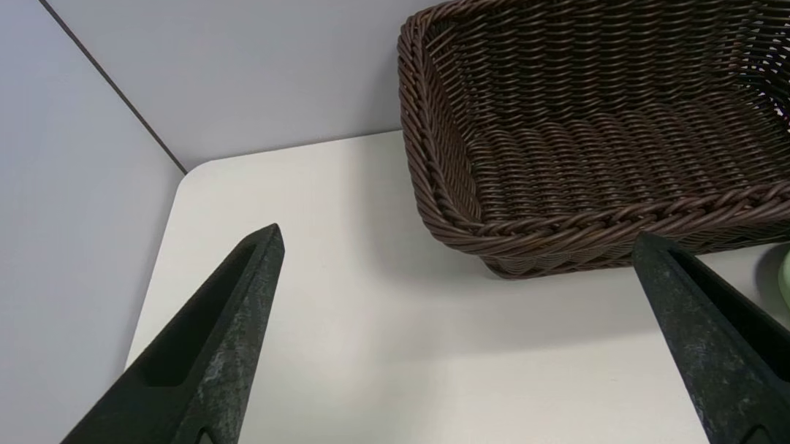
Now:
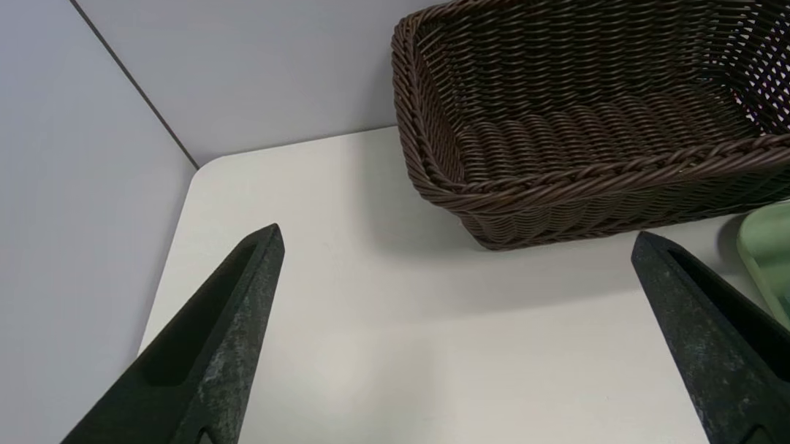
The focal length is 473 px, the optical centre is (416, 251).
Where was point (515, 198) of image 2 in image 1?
[543, 242]
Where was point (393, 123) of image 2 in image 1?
[399, 133]
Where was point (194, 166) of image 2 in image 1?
[181, 170]
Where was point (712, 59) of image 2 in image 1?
[751, 64]
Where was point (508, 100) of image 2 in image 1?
[524, 106]
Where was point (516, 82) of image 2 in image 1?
[534, 88]
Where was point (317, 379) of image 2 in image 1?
[314, 423]
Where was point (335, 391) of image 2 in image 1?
[333, 438]
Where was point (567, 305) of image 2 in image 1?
[589, 345]
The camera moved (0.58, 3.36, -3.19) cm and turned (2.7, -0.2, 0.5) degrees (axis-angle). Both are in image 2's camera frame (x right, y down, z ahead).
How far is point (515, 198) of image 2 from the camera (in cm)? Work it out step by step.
Same point in image 1: (543, 242)
Lens distortion: small
Corrected for the turn = (543, 242) rotated by (-2.7, 0.2, -0.5) degrees = (545, 263)
Shift in y = 263 - 198 = 65 px
Pixels from centre = 263 - 251 = 12 px
Depth = (focal length * move down - pixels from centre * move ahead) / shift = (473 * 3.36 - 12 * (-3.19)) / 65 = (1589.28 - (-38.28)) / 65 = 1627.56 / 65 = 25.0 cm
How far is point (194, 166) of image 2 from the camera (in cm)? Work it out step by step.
Same point in image 1: (181, 170)
Lens distortion: small
Corrected for the turn = (181, 170) rotated by (-2.7, 0.2, -0.5) degrees = (184, 195)
Shift in y = 195 - 166 = 29 px
Pixels from centre = 195 - 251 = -56 px
Depth = (focal length * move down - pixels from centre * move ahead) / shift = (473 * 3.36 - (-56) * (-3.19)) / 29 = (1589.28 - 178.64) / 29 = 1410.64 / 29 = 48.6 cm
